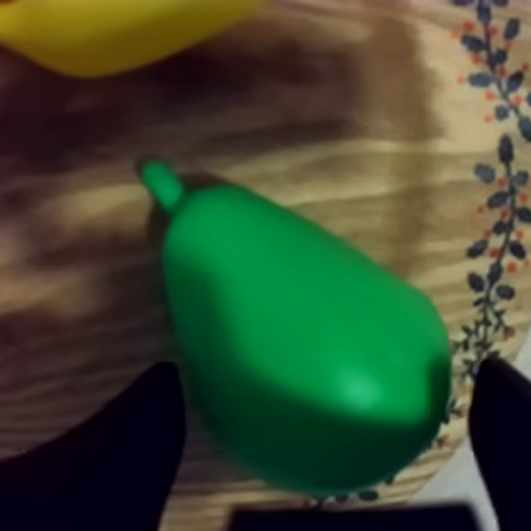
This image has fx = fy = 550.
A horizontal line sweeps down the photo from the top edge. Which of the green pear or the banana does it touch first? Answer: the banana
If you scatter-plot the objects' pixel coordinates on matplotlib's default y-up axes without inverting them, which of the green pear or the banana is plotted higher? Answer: the green pear
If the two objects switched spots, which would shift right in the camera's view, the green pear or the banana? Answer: the banana
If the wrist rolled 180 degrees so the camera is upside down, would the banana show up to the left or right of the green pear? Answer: right
